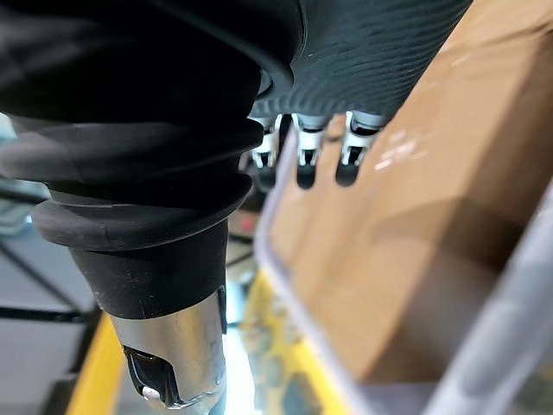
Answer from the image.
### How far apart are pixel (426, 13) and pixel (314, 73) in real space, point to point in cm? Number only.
3.1

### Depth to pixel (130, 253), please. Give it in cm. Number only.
6.2

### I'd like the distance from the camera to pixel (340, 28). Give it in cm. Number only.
6.3

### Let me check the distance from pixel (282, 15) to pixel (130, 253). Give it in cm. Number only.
6.2

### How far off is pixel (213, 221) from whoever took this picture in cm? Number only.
6.5

